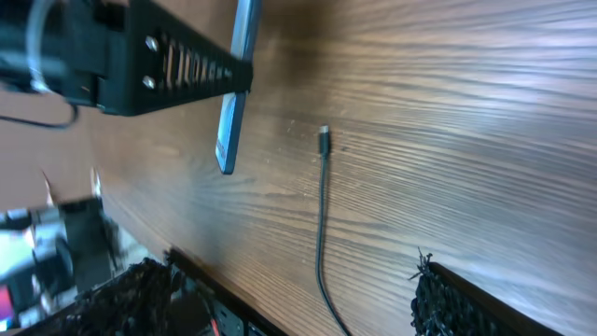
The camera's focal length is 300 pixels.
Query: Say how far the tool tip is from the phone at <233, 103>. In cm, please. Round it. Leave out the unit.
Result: 15
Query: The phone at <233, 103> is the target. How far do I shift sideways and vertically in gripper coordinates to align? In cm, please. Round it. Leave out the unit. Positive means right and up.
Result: [-5, 2]
